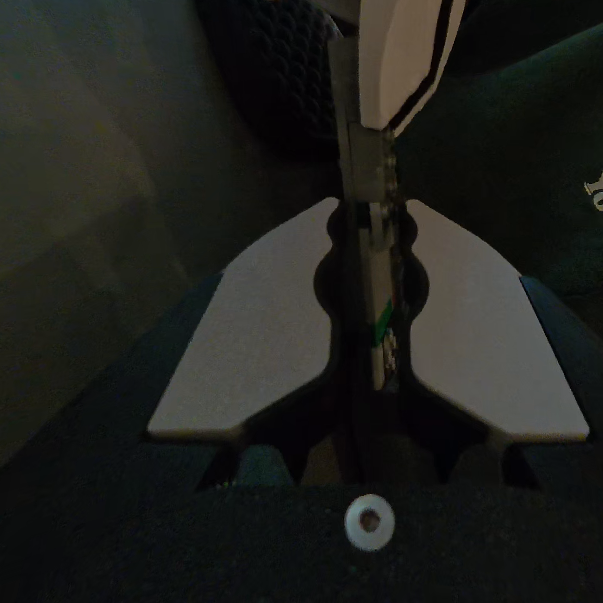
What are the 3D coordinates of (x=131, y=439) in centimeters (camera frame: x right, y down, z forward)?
(-2.3, 1.9, 7.1)

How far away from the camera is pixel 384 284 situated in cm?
13.8

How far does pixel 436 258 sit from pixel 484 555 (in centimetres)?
6.1

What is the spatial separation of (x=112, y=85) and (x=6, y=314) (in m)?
0.092

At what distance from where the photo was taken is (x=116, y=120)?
0.161 meters

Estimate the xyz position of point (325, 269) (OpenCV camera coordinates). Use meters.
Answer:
(0.006, -0.008, 0.097)

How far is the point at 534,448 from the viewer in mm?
61

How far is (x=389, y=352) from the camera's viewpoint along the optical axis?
0.484 feet

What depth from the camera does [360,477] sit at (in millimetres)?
246

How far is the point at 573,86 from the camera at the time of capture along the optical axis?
0.231 m

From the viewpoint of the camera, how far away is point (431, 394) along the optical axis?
0.069 meters

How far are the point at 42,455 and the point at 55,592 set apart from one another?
22mm

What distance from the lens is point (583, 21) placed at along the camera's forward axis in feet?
0.811

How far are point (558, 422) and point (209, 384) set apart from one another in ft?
0.183

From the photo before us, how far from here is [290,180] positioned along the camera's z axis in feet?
0.830

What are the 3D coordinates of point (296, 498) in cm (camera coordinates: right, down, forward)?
(0.0, 2.3, 5.7)
